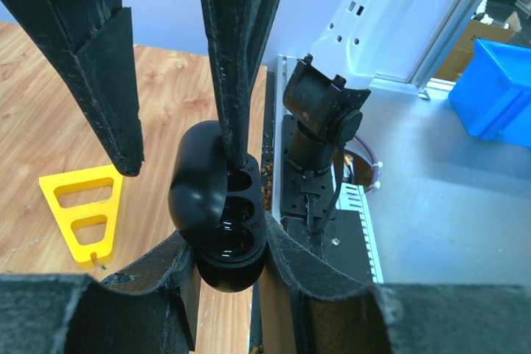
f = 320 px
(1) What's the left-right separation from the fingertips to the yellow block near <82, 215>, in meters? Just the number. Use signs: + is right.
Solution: -0.163
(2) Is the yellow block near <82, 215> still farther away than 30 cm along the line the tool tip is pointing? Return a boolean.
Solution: false
